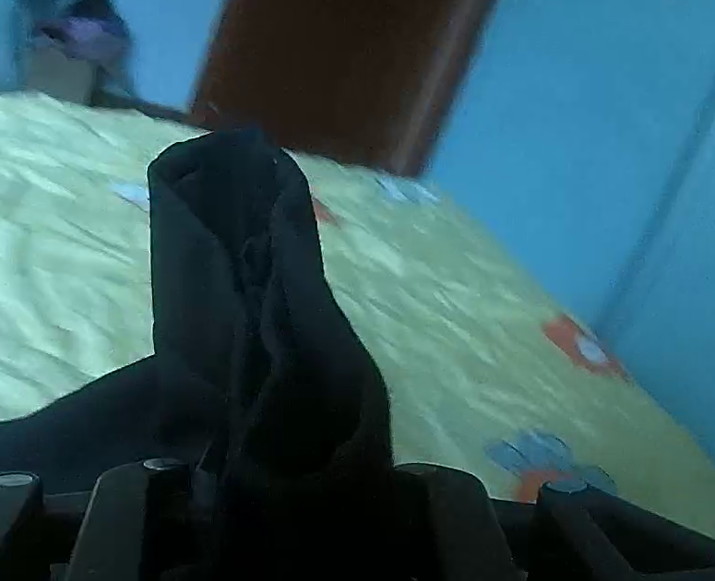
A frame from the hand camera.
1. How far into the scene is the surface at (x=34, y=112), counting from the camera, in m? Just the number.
0.617
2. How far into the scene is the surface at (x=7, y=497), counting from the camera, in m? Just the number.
0.081
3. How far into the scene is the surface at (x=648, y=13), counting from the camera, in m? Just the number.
1.084
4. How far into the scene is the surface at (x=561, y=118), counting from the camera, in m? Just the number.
1.275
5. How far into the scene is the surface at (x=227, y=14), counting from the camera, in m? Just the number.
2.389
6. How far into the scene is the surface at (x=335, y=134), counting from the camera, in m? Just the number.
2.770
